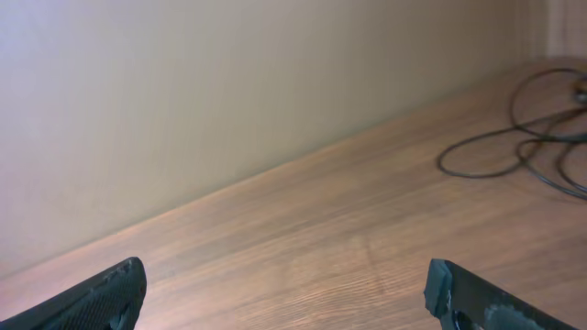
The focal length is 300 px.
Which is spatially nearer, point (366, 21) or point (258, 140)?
point (366, 21)

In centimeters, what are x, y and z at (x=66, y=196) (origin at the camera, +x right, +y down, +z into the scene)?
(-49.1, 7.1, 64.5)

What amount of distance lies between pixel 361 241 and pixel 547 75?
1.533 feet

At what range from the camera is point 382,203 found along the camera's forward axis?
39.7 cm

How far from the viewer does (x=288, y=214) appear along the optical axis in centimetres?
46.4

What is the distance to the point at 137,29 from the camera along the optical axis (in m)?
0.529

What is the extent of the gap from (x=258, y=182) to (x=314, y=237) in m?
0.241

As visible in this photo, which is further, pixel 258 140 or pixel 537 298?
pixel 258 140

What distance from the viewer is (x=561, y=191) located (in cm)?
30.1

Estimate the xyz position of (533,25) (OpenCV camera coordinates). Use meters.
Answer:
(0.470, -0.269, 0.571)

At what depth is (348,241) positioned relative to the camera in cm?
36.2

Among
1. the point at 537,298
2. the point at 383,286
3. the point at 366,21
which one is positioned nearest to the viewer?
the point at 537,298

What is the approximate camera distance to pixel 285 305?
317 millimetres

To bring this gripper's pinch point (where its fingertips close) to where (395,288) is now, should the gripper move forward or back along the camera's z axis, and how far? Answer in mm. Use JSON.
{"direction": "forward", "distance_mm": 188}

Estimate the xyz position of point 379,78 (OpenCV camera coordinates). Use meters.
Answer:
(0.178, -0.172, 0.595)

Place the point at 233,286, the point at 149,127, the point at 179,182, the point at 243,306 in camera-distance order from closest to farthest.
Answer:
1. the point at 243,306
2. the point at 233,286
3. the point at 149,127
4. the point at 179,182

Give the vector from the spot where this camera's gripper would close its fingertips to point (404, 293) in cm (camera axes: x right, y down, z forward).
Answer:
(10.6, 8.6, 18.0)

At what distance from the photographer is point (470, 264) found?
10.74 inches

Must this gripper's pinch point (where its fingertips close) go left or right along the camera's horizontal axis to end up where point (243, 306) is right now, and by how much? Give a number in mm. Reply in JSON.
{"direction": "left", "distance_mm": 54}

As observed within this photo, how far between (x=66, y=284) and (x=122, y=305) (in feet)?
2.072

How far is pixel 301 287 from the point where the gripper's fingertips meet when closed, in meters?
0.256

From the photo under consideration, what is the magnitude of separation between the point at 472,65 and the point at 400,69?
150 mm

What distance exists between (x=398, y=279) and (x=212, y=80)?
1.547 feet

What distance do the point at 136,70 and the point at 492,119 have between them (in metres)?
0.626

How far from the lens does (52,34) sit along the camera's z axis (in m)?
0.522

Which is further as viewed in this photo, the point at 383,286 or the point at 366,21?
the point at 366,21

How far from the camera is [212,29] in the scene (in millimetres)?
539
